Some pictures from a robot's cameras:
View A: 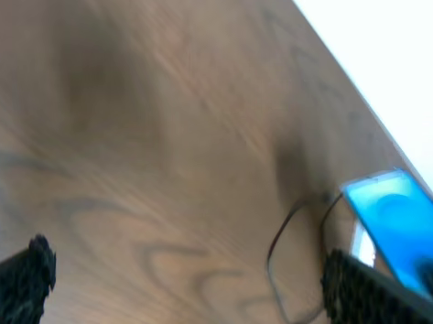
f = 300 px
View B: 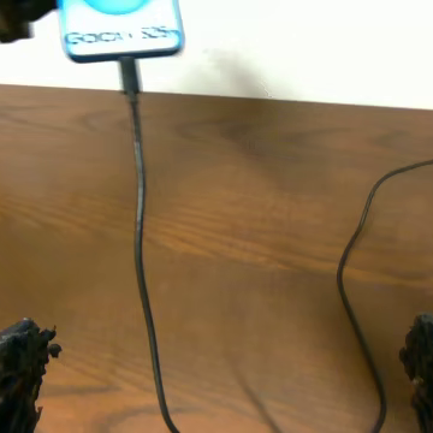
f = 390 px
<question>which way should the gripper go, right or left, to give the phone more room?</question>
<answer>Right</answer>
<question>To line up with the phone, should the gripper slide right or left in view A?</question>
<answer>Right</answer>
